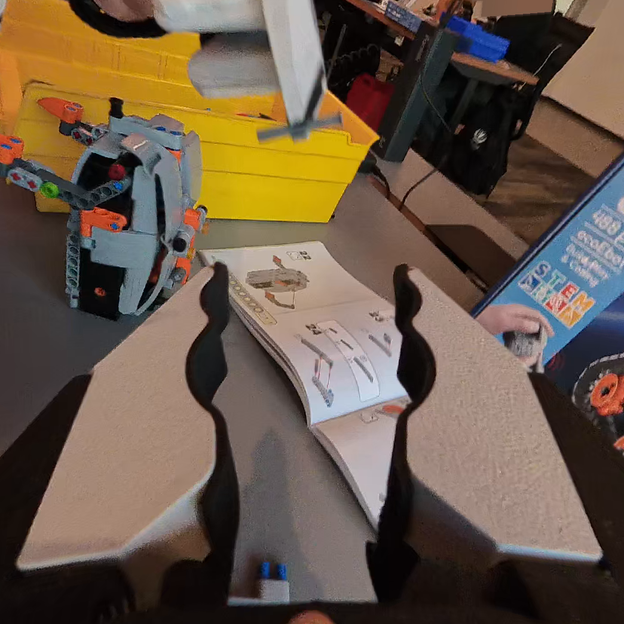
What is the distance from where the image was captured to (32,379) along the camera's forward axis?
0.859 ft

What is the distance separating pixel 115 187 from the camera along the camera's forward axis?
0.797 feet

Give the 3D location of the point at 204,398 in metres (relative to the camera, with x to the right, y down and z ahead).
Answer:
(-0.021, 0.017, 0.096)

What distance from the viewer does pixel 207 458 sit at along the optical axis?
0.247 ft

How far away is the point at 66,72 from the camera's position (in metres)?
0.474

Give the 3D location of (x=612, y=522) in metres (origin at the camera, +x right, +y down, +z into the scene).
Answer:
(0.041, 0.029, 0.065)

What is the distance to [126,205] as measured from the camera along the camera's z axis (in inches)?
10.22

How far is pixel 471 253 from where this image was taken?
22.12 inches

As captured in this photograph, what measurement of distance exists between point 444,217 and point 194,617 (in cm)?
61.6

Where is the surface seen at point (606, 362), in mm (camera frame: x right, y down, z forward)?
(189, 32, 306)

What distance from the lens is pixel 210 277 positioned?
124mm

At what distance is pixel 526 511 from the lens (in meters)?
0.067

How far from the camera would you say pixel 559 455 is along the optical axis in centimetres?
7.5
